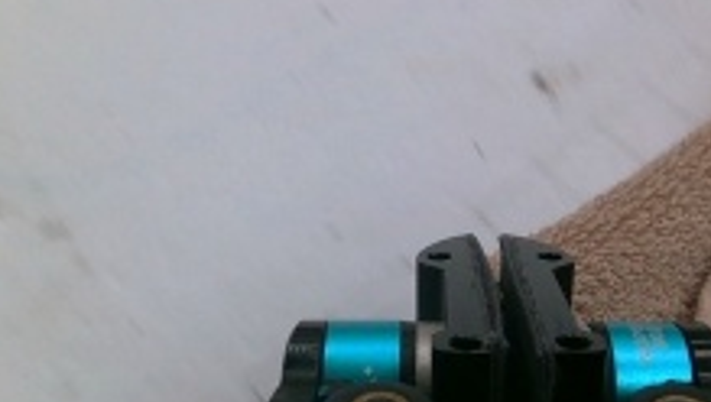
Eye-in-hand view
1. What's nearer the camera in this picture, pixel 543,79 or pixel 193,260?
pixel 193,260
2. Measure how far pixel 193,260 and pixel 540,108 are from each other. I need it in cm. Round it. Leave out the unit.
9
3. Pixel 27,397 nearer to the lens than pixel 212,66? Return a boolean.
true
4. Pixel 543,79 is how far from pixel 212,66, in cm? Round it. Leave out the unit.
8
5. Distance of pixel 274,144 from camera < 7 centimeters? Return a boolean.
false
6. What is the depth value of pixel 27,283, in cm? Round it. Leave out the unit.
14
